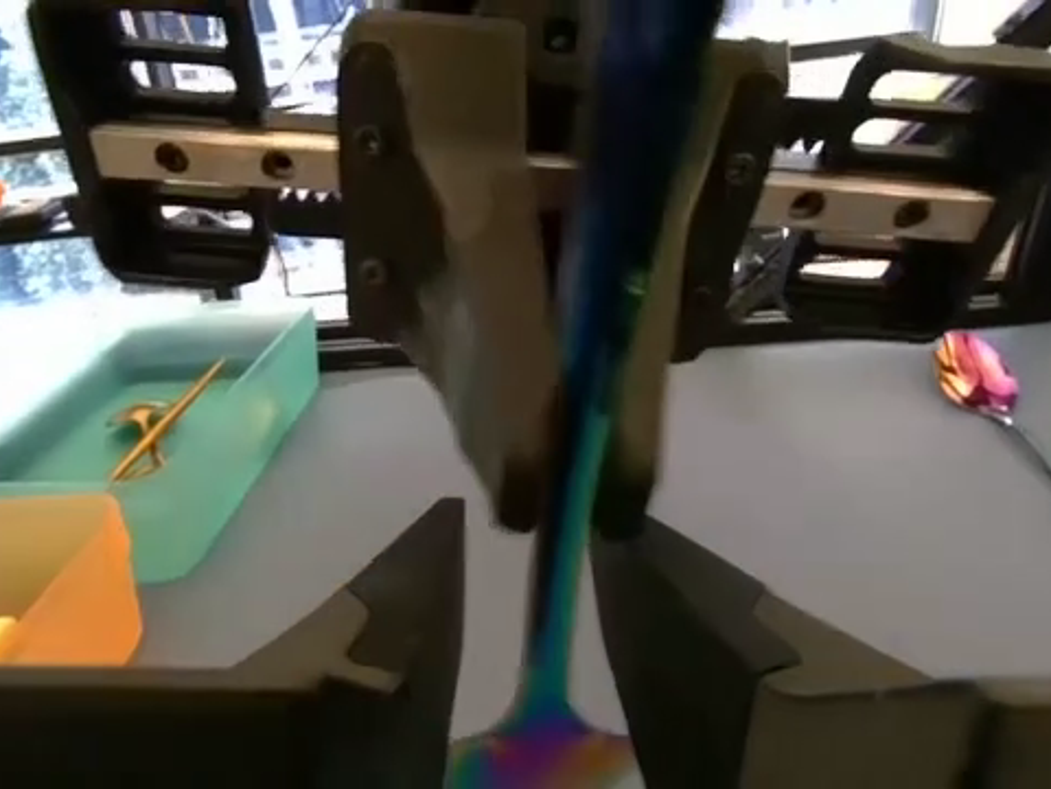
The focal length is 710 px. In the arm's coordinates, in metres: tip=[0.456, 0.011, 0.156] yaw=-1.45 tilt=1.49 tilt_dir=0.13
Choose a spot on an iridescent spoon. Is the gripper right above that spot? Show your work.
Iridescent spoon: pixel (975, 380)
Going straight down, the gripper lands at: (525, 525)
Gap right in the image ≈ 0.281 m
Gap up in the image ≈ 0.288 m
Image right, in the arm's axes = (cos(yaw), sin(yaw)) = (cos(-1.45), sin(-1.45)) = (0.121, -0.993)
Image up, in the arm's axes = (-sin(yaw), cos(yaw)) = (0.993, 0.121)
Move = gap right × image right + gap up × image up = 0.281 × (0.121, -0.993) + 0.288 × (0.993, 0.121) = (0.320, -0.244) m
Goal = tip + move = (0.456, 0.011) + (0.320, -0.244) = (0.776, -0.233) m
Distance to move = √(0.320² + (-0.244)²) = 0.402 m
Lined up (within 0.02 m)? 0.402 ≥ 0.02, so no
